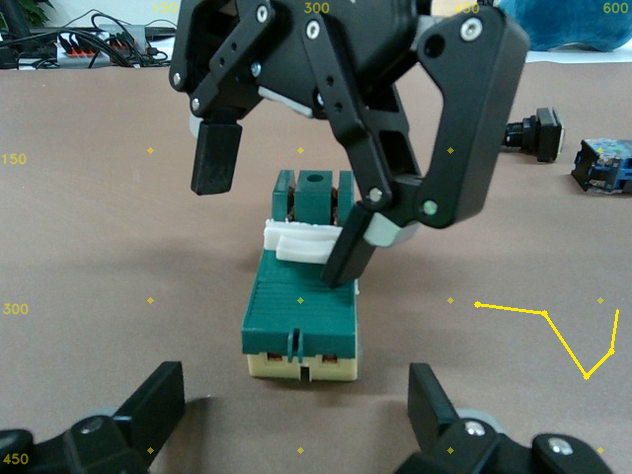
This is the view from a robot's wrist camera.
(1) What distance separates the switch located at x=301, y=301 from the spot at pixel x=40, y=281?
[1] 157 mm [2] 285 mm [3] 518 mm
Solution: 1
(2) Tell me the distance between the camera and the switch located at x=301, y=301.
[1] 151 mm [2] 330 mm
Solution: 1
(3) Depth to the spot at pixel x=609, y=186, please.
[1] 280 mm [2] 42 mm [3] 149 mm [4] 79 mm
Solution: 1
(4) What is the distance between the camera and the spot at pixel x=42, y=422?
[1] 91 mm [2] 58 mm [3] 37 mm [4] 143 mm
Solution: 4
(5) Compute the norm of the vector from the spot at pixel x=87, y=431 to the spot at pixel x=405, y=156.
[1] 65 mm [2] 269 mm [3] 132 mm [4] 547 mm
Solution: 3
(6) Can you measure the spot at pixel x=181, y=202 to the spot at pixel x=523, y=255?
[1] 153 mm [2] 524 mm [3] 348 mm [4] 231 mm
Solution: 4
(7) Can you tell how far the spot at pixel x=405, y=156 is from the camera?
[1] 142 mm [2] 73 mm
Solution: 1
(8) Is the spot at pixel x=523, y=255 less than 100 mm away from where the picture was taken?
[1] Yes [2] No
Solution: 2
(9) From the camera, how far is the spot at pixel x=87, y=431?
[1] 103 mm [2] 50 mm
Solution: 1
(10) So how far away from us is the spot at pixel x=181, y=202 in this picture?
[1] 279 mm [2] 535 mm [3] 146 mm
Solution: 1
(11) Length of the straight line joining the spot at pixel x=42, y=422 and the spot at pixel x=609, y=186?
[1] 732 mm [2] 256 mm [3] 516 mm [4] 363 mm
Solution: 4
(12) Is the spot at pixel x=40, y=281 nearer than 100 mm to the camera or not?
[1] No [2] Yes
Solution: 1
